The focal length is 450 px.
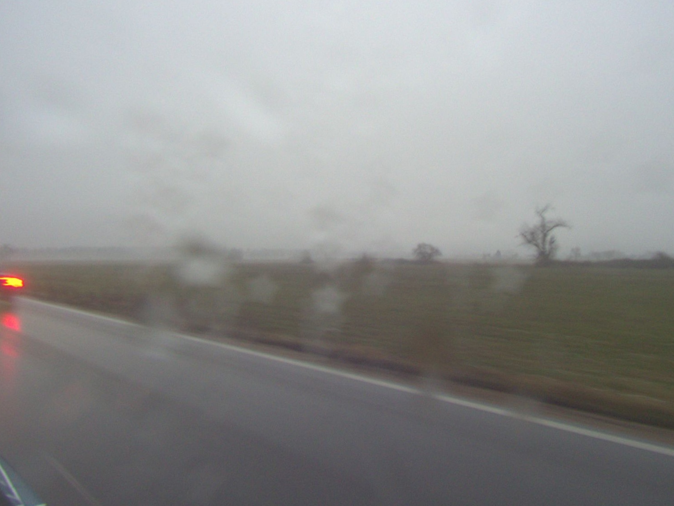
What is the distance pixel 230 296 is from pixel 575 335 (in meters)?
22.2

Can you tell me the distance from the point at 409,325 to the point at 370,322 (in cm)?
173

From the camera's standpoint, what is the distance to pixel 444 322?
59.2 ft

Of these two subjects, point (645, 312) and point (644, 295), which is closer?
point (645, 312)

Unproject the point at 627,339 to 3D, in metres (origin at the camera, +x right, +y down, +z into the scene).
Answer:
(9.27, 2.68, 13.99)

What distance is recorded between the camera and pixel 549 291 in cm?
3429

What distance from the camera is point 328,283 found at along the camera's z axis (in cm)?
4597

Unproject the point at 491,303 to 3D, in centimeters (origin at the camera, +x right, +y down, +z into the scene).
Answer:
(899, 284, 2566)

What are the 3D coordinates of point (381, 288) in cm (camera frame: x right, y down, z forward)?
(395, 300, 3897)

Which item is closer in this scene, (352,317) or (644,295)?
(352,317)

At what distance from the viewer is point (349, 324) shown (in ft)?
57.1

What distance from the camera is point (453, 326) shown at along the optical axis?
1731cm

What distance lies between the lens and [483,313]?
20.8 m

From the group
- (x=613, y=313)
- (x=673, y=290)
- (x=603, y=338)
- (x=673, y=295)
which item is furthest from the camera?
(x=673, y=290)

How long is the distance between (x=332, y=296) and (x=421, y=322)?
12835 mm

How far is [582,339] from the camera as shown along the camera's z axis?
14338 millimetres

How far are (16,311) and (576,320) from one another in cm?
2006

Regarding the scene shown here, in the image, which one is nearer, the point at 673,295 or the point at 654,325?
the point at 654,325

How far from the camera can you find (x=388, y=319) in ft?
62.9

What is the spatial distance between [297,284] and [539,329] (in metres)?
31.0

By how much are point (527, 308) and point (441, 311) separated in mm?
4528

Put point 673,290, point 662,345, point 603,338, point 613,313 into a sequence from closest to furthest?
point 662,345 < point 603,338 < point 613,313 < point 673,290

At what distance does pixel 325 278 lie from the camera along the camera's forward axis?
55.5 metres
